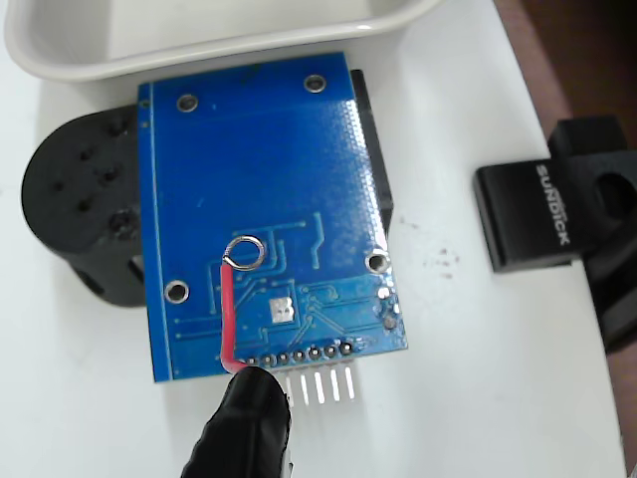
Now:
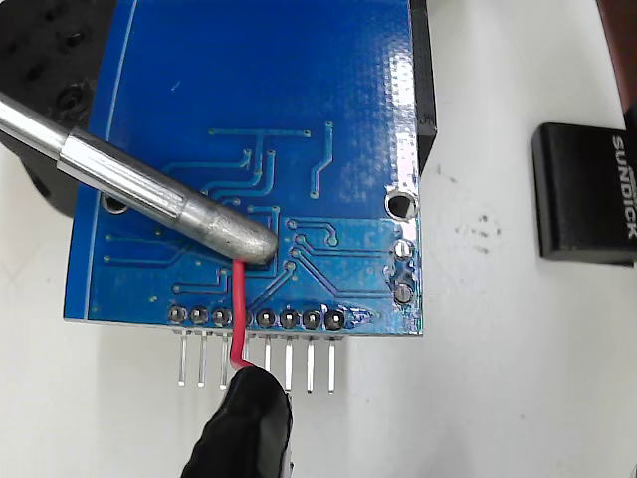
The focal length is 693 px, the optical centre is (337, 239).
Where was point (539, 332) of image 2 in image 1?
[502, 330]
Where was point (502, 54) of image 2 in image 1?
[438, 114]
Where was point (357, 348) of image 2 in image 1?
[364, 366]
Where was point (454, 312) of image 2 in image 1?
[433, 327]
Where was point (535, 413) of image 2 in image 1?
[511, 392]
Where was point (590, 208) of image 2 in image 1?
[526, 227]
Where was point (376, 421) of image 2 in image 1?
[389, 419]
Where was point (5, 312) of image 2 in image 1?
[83, 389]
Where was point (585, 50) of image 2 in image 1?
[507, 95]
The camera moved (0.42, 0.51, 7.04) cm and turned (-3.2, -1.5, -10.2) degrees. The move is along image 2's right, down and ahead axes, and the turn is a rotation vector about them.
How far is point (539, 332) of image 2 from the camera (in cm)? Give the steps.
In image 1: (502, 330)
Lens distortion: too large to triangulate
Estimated depth ≈ 23.0 cm
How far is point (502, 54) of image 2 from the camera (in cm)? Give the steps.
In image 1: (438, 114)
Lens distortion: too large to triangulate
Estimated depth ≈ 26.8 cm
